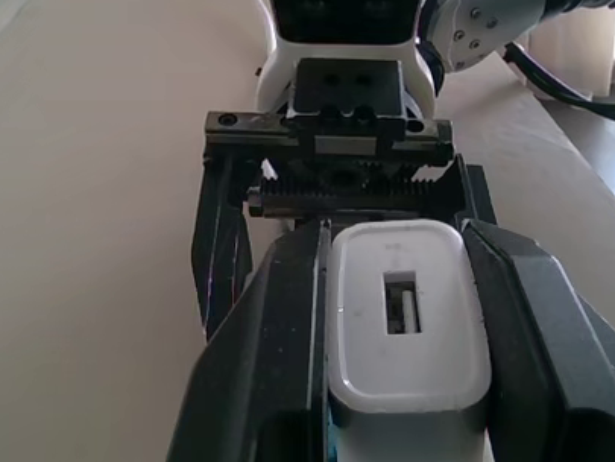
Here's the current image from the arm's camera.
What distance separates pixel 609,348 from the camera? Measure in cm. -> 6.5
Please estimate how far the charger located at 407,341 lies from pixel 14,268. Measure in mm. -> 212
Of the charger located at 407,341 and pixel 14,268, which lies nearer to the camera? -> charger located at 407,341
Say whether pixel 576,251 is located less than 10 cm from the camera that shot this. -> No.
